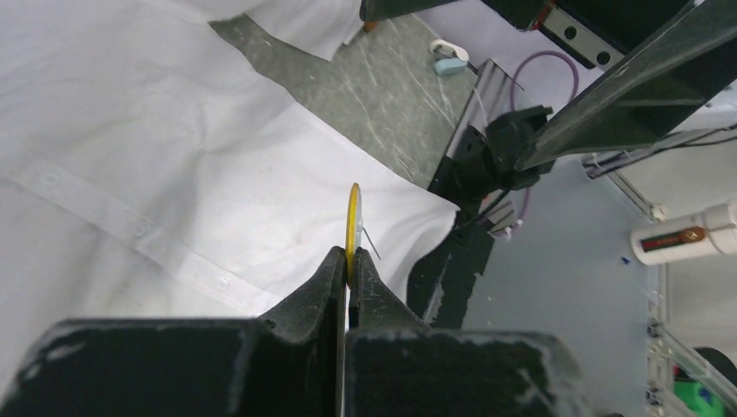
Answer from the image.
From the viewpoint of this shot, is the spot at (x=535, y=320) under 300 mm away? Nope.
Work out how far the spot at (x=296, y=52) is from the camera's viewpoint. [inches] Approx. 19.1 in.
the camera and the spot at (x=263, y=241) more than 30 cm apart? Yep.
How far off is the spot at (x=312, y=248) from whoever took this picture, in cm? Approx. 39.6 cm.
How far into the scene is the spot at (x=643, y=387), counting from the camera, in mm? Approx. 612 mm.
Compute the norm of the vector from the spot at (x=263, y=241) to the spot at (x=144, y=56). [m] Approx. 0.229 m.
